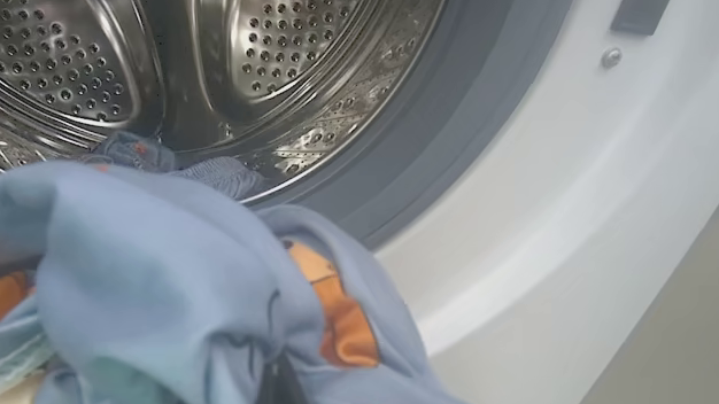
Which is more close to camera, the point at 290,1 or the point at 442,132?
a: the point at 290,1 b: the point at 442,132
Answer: b
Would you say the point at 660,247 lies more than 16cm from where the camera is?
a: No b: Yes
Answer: b
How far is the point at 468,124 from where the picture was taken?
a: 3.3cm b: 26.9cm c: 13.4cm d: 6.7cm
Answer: b
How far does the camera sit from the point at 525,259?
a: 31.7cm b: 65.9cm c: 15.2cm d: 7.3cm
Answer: a
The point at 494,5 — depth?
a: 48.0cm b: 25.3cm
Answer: b
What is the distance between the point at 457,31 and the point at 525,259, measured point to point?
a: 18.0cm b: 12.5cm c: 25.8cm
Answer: b
